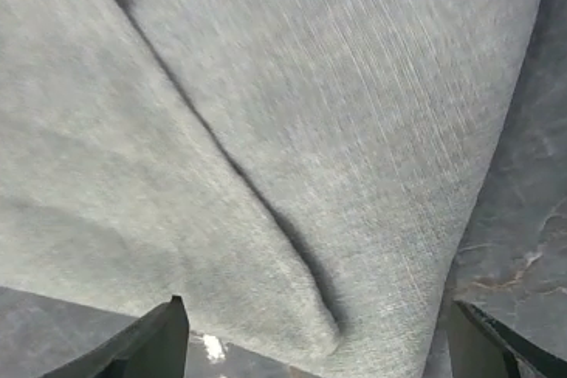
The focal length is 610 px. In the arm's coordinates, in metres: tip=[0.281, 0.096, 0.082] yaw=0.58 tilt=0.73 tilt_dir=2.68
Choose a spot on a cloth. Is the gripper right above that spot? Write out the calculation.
Cloth: at (225, 79)
Spot straight below the gripper: (395, 250)
Gap right in the image ≈ -0.069 m
Gap up in the image ≈ 0.057 m
Image right, in the arm's axes = (cos(yaw), sin(yaw)) = (cos(0.58), sin(0.58)) = (0.836, 0.548)
Image up, in the arm's axes = (-sin(yaw), cos(yaw)) = (-0.548, 0.836)
Move = gap right × image right + gap up × image up = -0.069 × (0.836, 0.548) + 0.057 × (-0.548, 0.836) = (-0.089, 0.010) m
New position = tip + move = (0.281, 0.096) + (-0.089, 0.010) = (0.192, 0.106) m
Length of the move = √((-0.089)² + 0.010²) = 0.090 m
Lined up (within 0.02 m)? 0.090 ≥ 0.02, so no
